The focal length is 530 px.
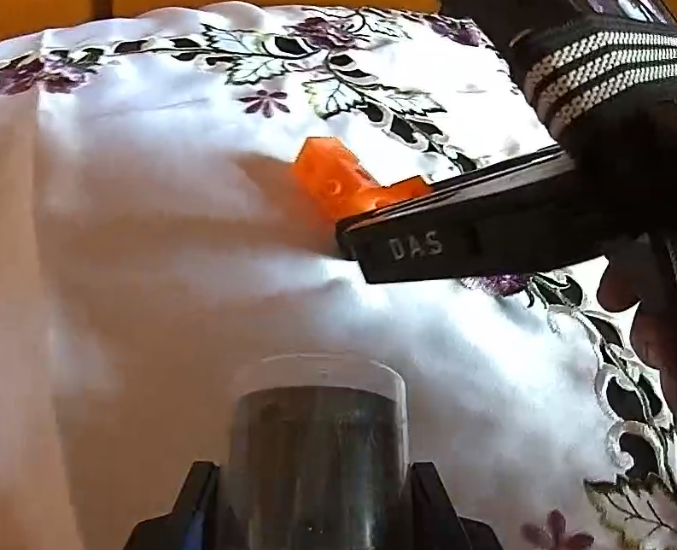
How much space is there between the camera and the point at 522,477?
165 millimetres

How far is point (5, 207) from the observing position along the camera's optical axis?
0.193 metres

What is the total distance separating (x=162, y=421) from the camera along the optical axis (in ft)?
0.495

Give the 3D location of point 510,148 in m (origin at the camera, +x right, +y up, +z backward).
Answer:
(0.113, 0.085, -0.325)

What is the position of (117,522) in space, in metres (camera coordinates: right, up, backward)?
(-0.061, -0.068, -0.125)

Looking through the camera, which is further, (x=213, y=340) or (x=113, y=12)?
(x=113, y=12)

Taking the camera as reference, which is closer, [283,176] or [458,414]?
[458,414]

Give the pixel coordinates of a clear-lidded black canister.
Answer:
(316, 467)

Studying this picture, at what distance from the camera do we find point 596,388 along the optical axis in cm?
20.0

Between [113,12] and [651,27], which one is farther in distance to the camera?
[113,12]

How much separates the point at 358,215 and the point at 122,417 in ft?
0.386

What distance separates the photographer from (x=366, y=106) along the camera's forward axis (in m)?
0.316

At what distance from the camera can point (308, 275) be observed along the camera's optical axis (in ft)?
0.687

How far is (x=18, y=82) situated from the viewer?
0.264 metres

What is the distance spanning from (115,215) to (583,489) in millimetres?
214

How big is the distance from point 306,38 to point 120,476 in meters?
0.330

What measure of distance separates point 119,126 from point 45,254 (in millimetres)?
99

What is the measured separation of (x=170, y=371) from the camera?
0.538ft
